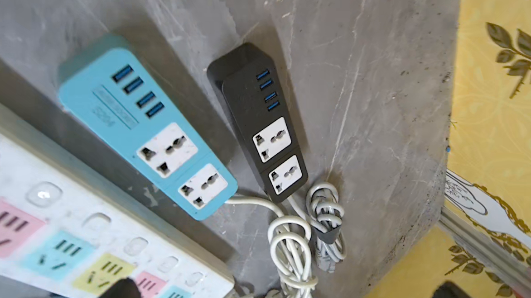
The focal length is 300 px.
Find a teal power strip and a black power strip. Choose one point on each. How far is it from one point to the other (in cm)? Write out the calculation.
Teal power strip: pixel (112, 95), depth ≈ 18.7 cm
Black power strip: pixel (242, 74), depth ≈ 22.9 cm
Difference in the image plane ≈ 7.8 cm
Depth difference = 22.9 − 18.7 = 4.2 cm
Total distance = √(difference in the image plane² + depth difference²) = √(7.8² + 4.2²) = 8.9 cm
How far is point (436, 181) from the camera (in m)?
0.628
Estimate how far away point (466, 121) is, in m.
0.525
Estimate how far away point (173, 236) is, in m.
0.282
